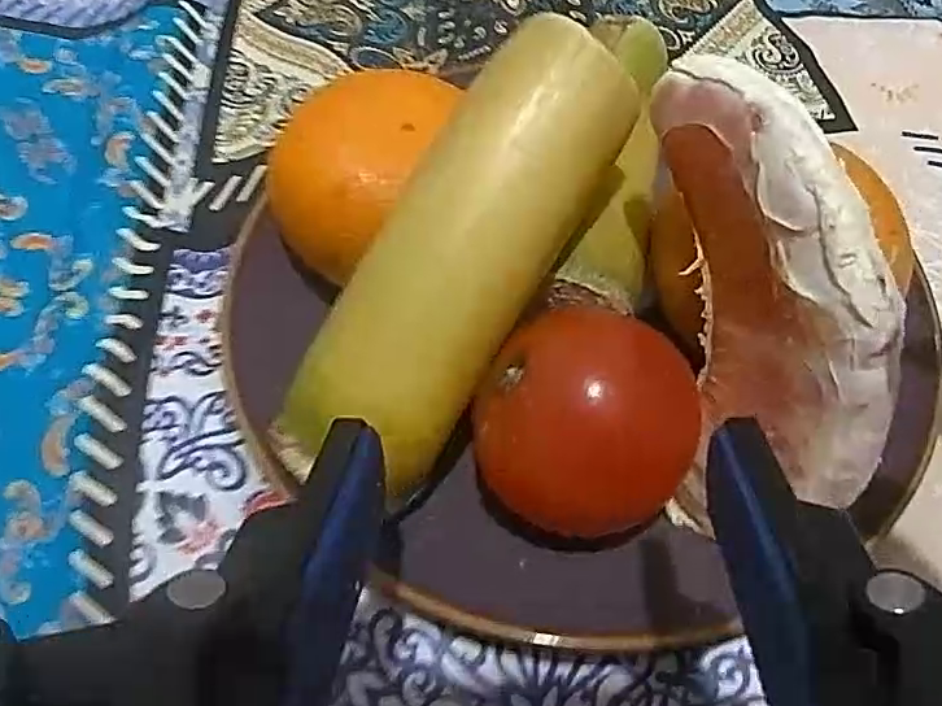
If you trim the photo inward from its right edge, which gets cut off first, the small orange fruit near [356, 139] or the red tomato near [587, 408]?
The red tomato

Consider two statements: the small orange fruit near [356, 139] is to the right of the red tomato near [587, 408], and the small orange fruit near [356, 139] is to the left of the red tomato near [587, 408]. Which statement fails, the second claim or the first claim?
The first claim

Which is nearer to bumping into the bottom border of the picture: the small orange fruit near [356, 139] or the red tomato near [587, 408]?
The red tomato

